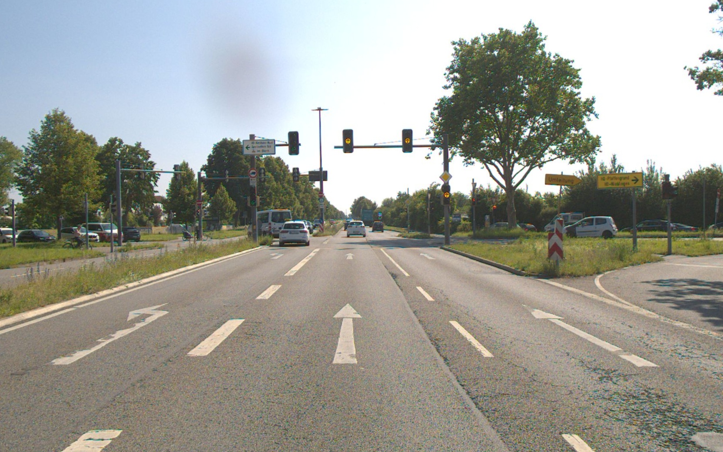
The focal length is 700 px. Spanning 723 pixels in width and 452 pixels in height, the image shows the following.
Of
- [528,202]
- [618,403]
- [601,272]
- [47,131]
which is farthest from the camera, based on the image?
[528,202]

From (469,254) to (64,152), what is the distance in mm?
37040

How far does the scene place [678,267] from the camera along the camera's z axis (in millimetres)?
23755

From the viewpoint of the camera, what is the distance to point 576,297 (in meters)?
14.4

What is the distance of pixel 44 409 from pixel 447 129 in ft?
168

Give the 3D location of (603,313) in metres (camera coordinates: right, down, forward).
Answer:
(4.19, 1.44, 12.10)

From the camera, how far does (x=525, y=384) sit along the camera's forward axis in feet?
22.3

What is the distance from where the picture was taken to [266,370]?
7.48m

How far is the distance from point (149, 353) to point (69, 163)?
4960 centimetres

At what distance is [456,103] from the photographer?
171 feet

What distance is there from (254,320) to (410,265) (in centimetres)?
1363

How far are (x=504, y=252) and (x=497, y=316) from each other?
17.4 meters

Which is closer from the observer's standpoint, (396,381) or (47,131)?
(396,381)

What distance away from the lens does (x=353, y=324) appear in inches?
420

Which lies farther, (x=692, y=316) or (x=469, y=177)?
(x=469, y=177)

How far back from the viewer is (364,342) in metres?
9.09

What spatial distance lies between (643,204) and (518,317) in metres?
56.3

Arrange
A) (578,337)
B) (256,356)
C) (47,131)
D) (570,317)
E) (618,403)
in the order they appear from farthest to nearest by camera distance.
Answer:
(47,131), (570,317), (578,337), (256,356), (618,403)

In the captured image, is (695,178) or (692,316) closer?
(692,316)

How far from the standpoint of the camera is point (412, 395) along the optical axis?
6.30m

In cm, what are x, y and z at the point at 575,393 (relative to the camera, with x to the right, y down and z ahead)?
(196, 147, 642)

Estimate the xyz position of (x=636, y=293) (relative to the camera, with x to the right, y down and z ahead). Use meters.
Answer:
(6.06, 1.42, 15.41)

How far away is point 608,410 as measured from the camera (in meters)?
5.87
